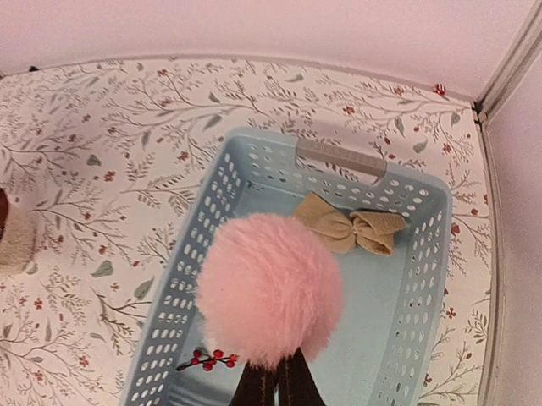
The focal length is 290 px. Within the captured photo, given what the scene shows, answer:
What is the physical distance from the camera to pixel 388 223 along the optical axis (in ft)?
0.87

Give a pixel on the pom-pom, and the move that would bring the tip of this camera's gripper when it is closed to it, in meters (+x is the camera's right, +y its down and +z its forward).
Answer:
[268,287], offset (-0.002, -0.029, -0.016)

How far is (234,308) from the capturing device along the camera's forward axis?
3.10 inches

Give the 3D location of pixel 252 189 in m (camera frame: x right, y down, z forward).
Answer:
(-0.022, -0.014, 0.319)

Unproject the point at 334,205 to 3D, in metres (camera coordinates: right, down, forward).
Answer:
(0.066, 0.004, 0.301)

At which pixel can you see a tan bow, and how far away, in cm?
(349, 224), 27.5 cm

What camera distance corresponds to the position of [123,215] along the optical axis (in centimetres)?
31.7

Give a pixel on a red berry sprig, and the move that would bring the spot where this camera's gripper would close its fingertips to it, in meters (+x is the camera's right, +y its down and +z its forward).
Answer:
(207, 359), offset (-0.063, 0.100, 0.152)

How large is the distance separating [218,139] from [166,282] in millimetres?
202

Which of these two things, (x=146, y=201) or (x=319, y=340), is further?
(x=146, y=201)

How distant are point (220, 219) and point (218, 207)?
0.01 m

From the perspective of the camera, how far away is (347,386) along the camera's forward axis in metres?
0.23

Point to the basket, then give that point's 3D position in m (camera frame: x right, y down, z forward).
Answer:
(216, 199), at (-0.050, -0.002, 0.256)

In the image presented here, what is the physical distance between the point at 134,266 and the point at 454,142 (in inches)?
17.03

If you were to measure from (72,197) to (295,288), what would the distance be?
38.0 cm

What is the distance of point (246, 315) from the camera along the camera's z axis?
7.7cm

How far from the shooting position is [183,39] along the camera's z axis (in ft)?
1.39

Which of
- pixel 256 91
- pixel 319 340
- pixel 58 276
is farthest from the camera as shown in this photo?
pixel 256 91

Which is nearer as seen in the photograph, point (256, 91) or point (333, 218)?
point (333, 218)

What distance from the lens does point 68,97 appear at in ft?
1.38

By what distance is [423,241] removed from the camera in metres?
0.25
